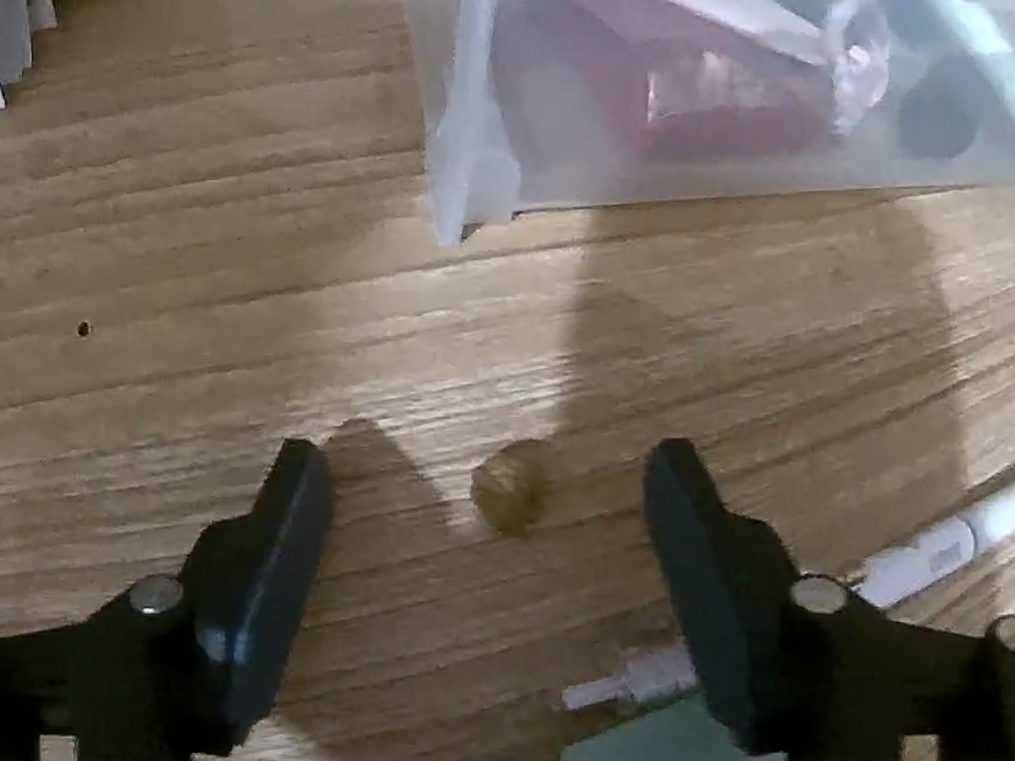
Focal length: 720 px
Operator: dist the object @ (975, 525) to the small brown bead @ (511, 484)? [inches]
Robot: 4.0
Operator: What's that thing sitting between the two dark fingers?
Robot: A small, roundish brown object
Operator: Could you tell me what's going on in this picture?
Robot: Two dark gripper fingers are on either side of a small brown object on a wooden surface, with a translucent container holding something pinkish above and a white, pen-like object at the lower right.
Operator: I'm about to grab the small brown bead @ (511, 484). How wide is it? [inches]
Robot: 0.6
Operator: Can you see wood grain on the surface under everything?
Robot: Yes, lines of wood grain run across the surface.
